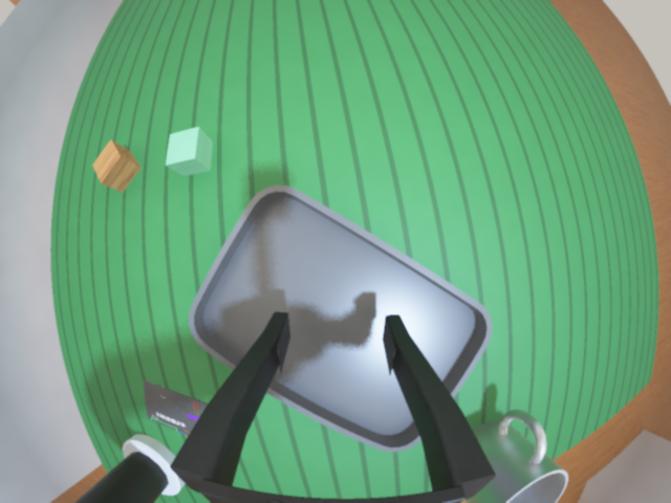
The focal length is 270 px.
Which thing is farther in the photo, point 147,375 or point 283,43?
point 283,43

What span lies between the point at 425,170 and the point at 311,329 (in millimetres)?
175

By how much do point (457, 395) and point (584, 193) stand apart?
28.9cm

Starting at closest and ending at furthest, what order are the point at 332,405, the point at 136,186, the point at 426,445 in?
the point at 426,445 → the point at 332,405 → the point at 136,186

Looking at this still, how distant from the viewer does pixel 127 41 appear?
258 millimetres

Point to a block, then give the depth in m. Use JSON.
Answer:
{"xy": [190, 152], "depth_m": 0.201}

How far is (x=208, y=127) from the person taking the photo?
0.237m

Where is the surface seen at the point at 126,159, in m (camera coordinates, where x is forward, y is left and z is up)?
(0.208, 0.219, 0.096)

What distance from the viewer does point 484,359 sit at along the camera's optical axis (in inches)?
8.50

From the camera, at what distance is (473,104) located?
23.6 centimetres

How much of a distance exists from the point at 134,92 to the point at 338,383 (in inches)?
17.00

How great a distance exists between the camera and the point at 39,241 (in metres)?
0.261

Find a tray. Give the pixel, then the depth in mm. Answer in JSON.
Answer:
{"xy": [333, 314], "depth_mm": 219}

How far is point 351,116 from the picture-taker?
0.235m

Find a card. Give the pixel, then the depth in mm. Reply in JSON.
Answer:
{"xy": [172, 408], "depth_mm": 215}

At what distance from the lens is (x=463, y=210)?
227 mm

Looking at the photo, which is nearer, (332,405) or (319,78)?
(332,405)

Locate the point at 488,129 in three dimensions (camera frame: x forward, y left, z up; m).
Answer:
(0.233, -0.163, 0.131)

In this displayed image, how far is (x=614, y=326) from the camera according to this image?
21.3 centimetres

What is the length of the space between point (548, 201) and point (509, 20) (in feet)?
1.061

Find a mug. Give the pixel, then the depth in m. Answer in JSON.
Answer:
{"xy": [518, 463], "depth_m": 0.134}
